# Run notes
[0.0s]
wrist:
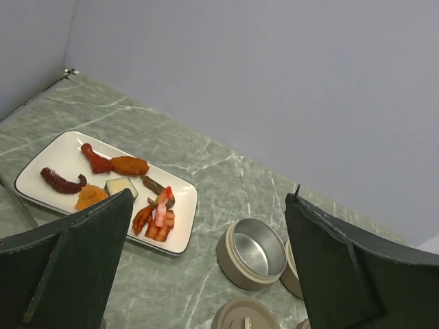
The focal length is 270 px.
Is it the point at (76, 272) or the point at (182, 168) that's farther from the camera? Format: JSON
{"value": "point at (182, 168)"}
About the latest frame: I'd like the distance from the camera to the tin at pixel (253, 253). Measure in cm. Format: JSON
{"value_cm": 49.0}
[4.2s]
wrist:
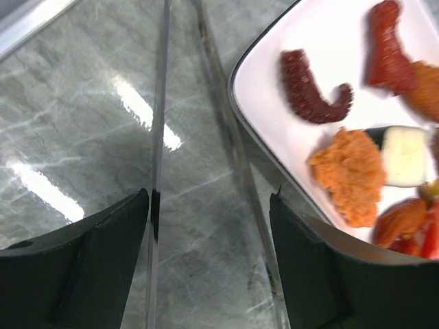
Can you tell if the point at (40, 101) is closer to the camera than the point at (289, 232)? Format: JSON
{"value": false}
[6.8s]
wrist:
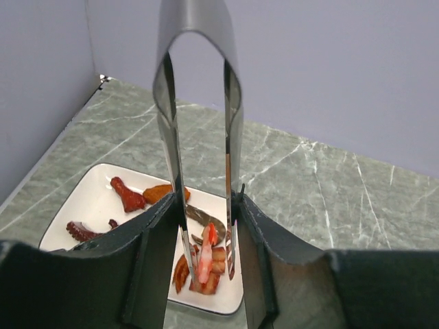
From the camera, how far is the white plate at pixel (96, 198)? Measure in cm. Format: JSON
{"value_cm": 36.9}
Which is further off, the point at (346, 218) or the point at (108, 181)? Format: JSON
{"value": "point at (346, 218)"}
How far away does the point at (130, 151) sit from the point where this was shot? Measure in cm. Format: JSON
{"value_cm": 45.2}
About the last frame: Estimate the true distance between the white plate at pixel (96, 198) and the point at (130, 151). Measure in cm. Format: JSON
{"value_cm": 11.1}
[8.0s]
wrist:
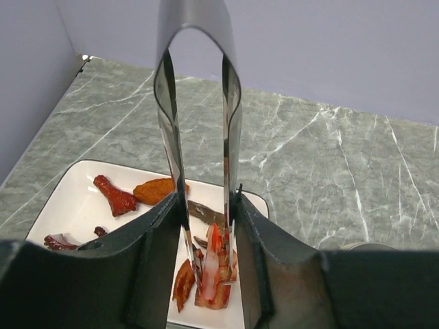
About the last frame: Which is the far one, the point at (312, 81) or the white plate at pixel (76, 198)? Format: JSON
{"value": "point at (312, 81)"}
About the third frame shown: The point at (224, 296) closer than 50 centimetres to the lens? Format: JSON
{"value": true}
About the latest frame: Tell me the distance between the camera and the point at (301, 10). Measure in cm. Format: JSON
{"value_cm": 36.3}
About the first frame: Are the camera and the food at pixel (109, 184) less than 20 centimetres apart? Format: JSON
{"value": false}
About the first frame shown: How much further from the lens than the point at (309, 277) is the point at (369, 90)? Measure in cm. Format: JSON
{"value_cm": 49.7}
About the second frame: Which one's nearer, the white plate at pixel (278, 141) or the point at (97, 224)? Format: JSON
{"value": "point at (97, 224)"}
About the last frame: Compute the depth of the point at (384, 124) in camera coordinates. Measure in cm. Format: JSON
{"value_cm": 46.1}
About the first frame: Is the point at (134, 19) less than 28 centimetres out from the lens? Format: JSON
{"value": false}
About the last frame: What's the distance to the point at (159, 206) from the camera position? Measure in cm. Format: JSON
{"value_cm": 11.8}
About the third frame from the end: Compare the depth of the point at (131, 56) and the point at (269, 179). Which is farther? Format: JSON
{"value": "point at (269, 179)"}
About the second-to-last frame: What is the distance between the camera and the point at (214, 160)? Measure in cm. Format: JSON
{"value_cm": 47.8}
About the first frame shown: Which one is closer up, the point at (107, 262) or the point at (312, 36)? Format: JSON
{"value": "point at (107, 262)"}
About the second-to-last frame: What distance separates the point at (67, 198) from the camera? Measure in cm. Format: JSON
{"value_cm": 34.9}
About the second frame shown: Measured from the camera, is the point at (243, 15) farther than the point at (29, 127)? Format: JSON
{"value": true}
